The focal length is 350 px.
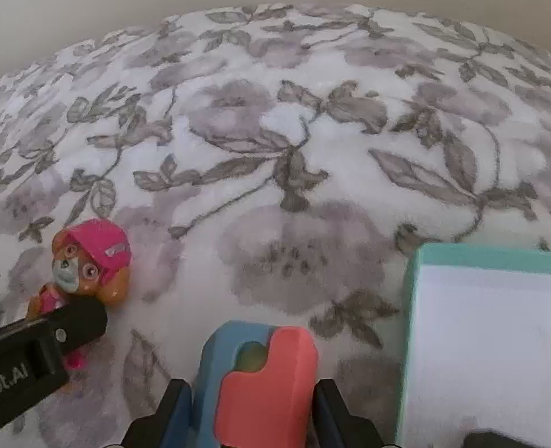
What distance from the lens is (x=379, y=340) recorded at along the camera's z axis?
0.130 meters

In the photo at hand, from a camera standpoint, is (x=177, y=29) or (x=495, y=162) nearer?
(x=495, y=162)

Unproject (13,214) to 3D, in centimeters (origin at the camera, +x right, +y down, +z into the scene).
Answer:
(-19.6, -1.8, 21.2)

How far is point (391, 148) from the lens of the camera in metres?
0.180

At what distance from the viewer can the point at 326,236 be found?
159 millimetres

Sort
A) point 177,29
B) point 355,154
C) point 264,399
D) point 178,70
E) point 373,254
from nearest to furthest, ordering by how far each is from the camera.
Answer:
1. point 264,399
2. point 373,254
3. point 355,154
4. point 178,70
5. point 177,29

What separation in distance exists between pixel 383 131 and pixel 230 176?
89mm

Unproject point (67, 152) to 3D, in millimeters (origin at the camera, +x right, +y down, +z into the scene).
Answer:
(-163, -66, 242)

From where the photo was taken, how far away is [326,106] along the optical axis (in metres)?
0.207

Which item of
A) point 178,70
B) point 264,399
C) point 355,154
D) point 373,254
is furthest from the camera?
point 178,70

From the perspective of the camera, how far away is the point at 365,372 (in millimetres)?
124

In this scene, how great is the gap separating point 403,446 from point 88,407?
14.0cm

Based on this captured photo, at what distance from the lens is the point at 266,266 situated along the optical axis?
0.156m

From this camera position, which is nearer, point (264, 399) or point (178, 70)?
point (264, 399)

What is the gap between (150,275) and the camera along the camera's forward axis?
0.163 metres

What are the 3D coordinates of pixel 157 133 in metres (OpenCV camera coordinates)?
(-0.077, -0.063, 0.220)

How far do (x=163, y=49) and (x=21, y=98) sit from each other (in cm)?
22.6

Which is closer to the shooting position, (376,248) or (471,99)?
(376,248)

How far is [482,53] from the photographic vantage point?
0.235 metres

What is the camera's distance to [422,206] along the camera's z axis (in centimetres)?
15.9

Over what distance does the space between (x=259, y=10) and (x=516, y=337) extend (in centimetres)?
35.5

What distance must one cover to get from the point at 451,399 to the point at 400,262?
6.2cm

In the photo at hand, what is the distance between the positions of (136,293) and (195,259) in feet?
0.112
